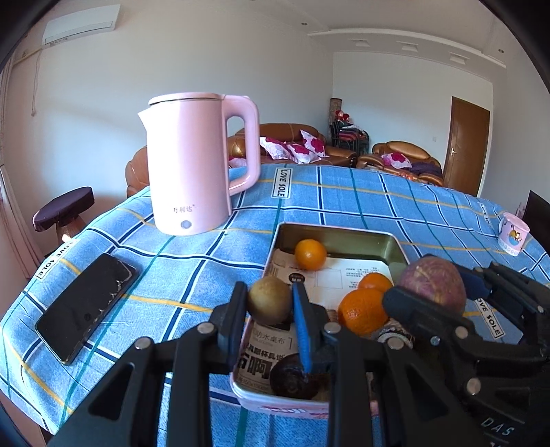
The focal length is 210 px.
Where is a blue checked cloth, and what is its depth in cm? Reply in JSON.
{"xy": [188, 275], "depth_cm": 22.2}
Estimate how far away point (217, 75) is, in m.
1.909
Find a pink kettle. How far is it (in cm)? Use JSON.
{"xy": [191, 188], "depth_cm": 28.7}
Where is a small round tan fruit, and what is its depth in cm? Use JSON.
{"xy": [270, 297], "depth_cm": 10.5}
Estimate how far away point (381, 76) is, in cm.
285.0
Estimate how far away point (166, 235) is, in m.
0.304
